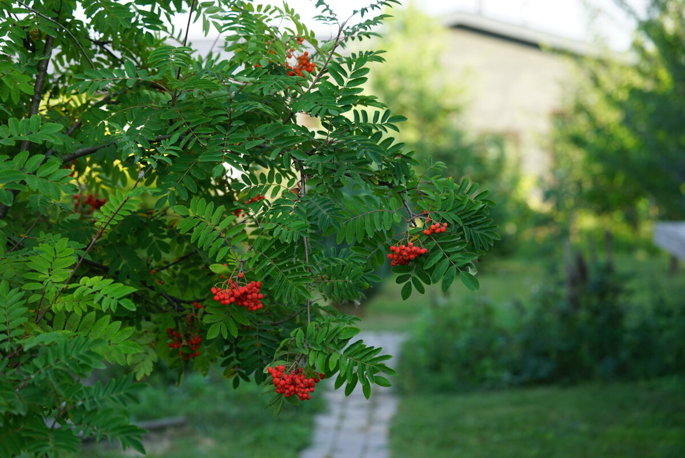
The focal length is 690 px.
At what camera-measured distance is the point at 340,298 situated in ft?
6.26

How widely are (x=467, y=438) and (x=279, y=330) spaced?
12.7ft

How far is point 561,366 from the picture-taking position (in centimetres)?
719

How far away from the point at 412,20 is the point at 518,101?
4.72m

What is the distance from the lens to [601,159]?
793 cm

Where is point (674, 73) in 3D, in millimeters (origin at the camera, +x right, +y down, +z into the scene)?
(3380, -1584, 7051)

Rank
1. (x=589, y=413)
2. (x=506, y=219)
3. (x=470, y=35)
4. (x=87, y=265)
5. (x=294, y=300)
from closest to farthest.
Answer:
(x=294, y=300) < (x=87, y=265) < (x=589, y=413) < (x=506, y=219) < (x=470, y=35)

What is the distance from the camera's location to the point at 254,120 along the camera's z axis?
7.07ft

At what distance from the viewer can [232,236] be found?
2.07m

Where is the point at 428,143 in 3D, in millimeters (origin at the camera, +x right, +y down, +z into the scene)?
(1567, -1567, 12625)

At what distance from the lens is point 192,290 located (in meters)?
2.55

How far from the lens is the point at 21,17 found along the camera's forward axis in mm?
2256

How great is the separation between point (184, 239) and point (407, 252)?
3.07 ft

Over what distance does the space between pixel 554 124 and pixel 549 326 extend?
4713 mm

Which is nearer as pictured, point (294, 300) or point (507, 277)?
point (294, 300)

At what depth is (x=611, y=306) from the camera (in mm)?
7113

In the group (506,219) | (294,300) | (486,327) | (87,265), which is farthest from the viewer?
(506,219)

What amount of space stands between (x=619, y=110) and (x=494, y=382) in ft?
11.4

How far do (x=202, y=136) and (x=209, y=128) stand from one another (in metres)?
0.05

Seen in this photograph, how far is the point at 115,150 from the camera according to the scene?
2207 millimetres

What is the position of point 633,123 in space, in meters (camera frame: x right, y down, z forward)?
(3.19, -1.16, 7.60)

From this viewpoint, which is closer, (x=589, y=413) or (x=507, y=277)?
(x=589, y=413)

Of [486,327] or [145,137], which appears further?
[486,327]
